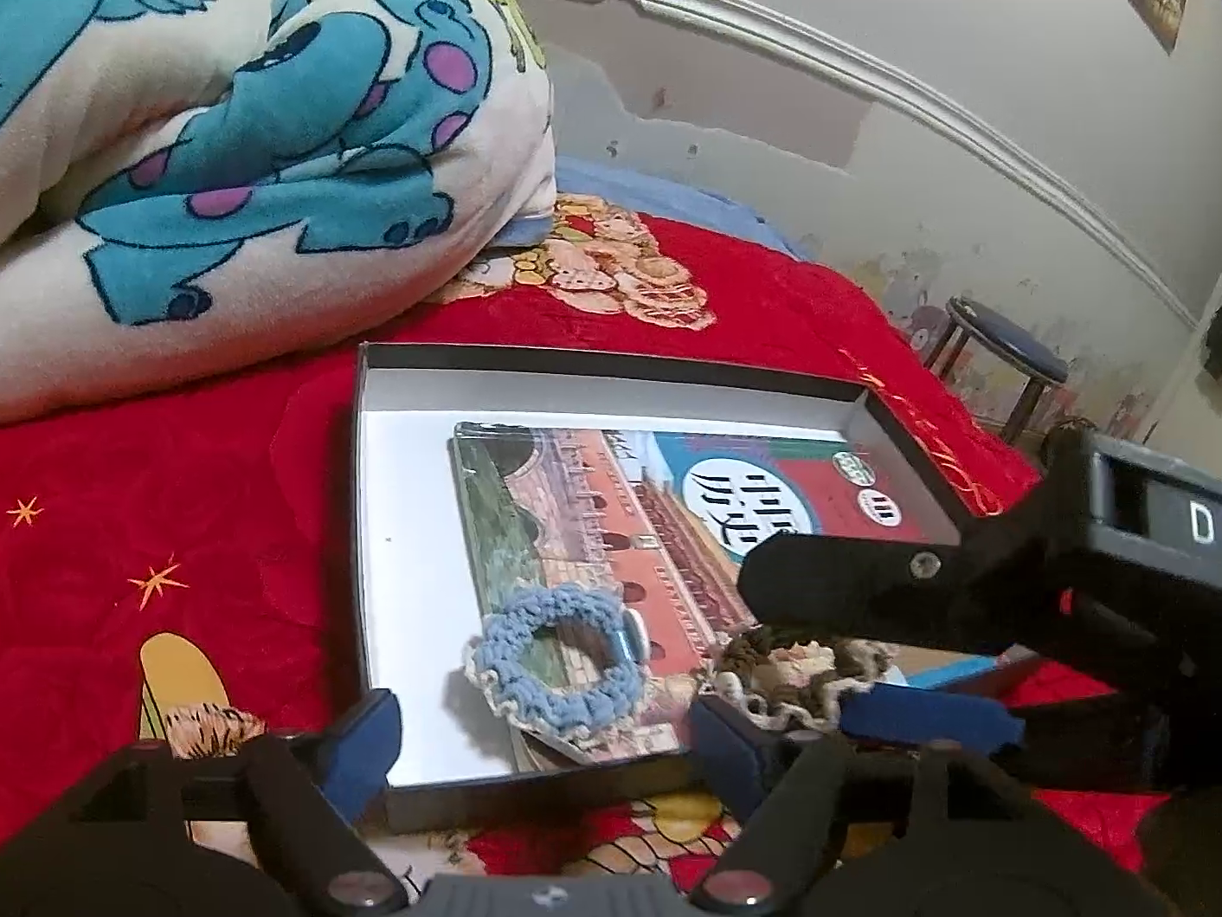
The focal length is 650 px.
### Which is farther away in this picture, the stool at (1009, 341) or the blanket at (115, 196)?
The stool

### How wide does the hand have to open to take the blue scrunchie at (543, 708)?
5.8 cm

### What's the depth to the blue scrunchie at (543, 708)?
19.9 cm

